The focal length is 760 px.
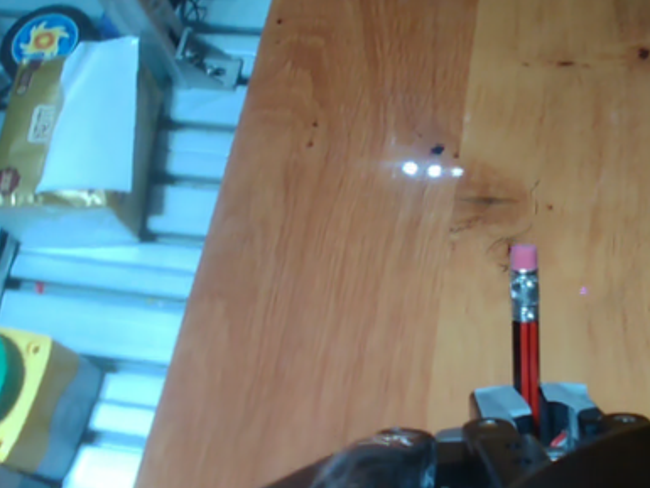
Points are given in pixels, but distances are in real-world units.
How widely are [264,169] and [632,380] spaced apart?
0.922 feet

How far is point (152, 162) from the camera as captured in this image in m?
0.57

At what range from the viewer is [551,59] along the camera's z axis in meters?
0.54

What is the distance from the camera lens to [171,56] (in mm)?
561

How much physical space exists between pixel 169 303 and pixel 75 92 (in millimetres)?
154

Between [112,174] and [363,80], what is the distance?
191 millimetres

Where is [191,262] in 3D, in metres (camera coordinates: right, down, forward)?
(-0.089, 0.012, 0.525)

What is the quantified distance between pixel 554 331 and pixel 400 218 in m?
0.12

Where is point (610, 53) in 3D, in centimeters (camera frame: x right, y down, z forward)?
(20.6, -13.8, 53.6)

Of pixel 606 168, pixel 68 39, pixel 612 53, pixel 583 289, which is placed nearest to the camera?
pixel 583 289

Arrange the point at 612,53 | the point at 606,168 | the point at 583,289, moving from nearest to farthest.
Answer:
the point at 583,289 < the point at 606,168 < the point at 612,53

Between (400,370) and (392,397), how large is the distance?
0.057 ft

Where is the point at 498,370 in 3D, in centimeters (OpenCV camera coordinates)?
(10.4, 7.6, 45.2)

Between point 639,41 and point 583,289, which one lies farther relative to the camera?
point 639,41

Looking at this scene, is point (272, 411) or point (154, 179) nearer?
point (272, 411)

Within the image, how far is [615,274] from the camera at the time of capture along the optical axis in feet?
1.52

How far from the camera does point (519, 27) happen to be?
560 millimetres

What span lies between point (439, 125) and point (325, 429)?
0.23 meters

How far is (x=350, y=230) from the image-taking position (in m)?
0.51

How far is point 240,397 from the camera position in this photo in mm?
474

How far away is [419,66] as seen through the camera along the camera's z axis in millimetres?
561

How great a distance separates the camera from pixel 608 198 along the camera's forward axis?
48.8 cm
